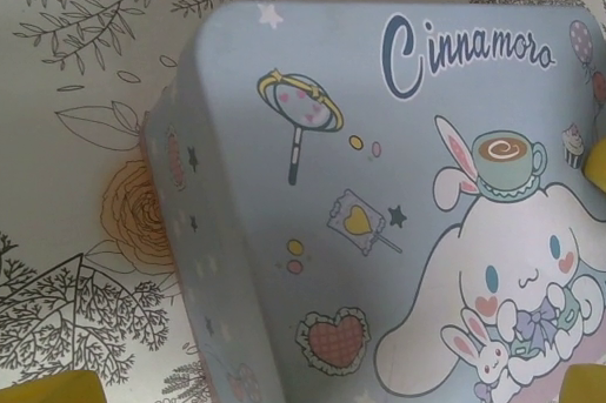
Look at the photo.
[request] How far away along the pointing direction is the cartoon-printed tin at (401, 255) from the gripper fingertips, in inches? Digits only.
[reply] 1.3
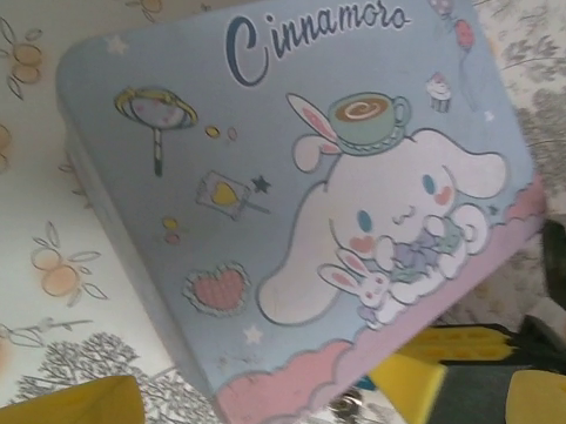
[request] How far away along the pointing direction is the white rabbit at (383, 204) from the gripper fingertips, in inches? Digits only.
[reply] 3.3
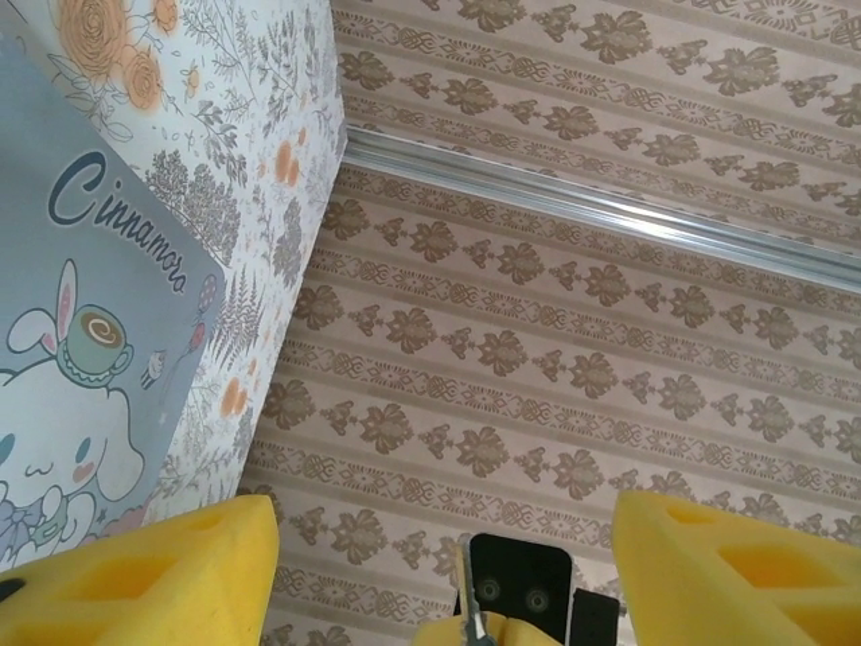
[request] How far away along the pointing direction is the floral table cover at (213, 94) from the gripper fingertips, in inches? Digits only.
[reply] 11.9
